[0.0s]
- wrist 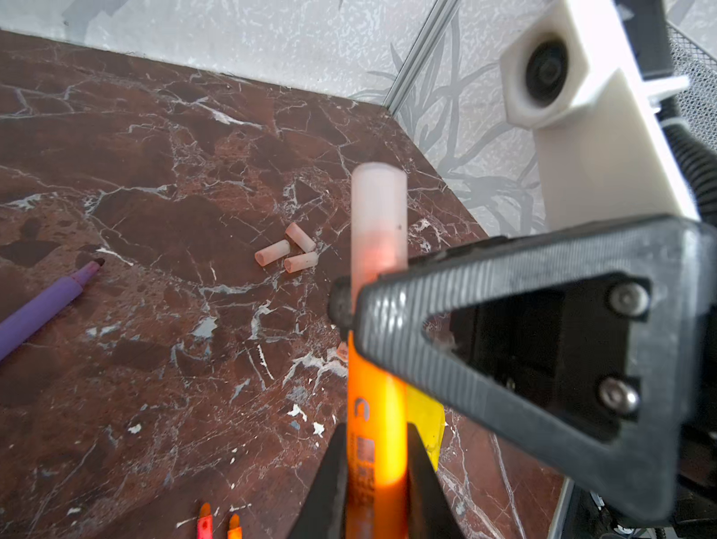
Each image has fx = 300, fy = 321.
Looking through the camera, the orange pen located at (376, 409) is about 0.069m away.
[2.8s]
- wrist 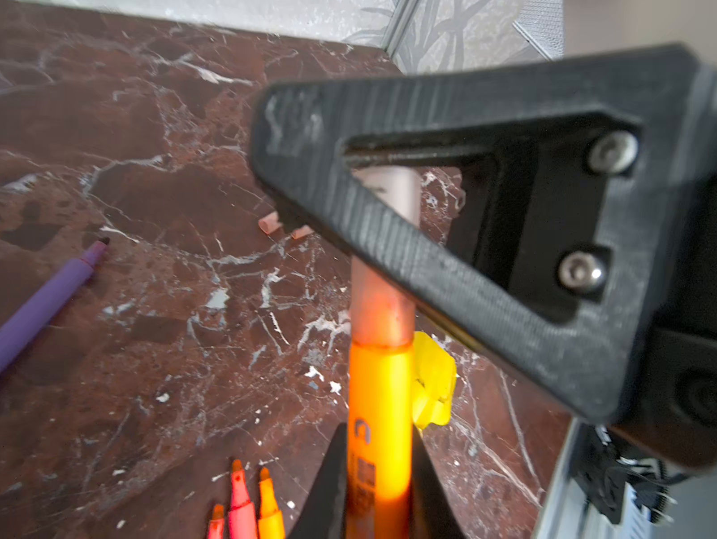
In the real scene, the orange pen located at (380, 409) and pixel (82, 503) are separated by 0.222m, point to point.
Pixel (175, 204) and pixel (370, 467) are 0.304m apart.
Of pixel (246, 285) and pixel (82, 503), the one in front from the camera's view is pixel (82, 503).
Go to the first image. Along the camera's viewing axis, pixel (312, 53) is 0.585m out.
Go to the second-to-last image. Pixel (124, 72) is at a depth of 0.386m.
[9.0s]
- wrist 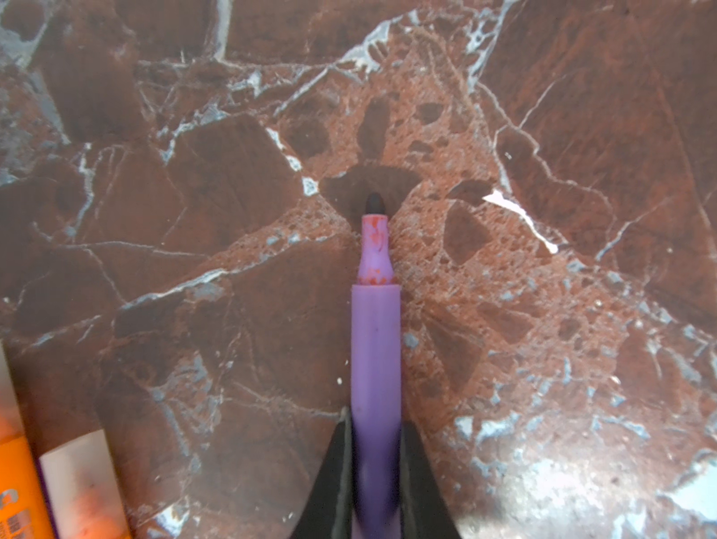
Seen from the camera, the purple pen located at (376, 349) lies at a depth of 0.084m.
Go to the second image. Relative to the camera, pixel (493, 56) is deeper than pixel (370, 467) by 0.533m.
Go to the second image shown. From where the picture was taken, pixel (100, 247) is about 0.242m away.
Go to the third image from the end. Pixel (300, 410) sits 0.263m from the camera.
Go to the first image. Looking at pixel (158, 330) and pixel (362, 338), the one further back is pixel (158, 330).
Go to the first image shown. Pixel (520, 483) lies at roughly 0.324m from the camera.
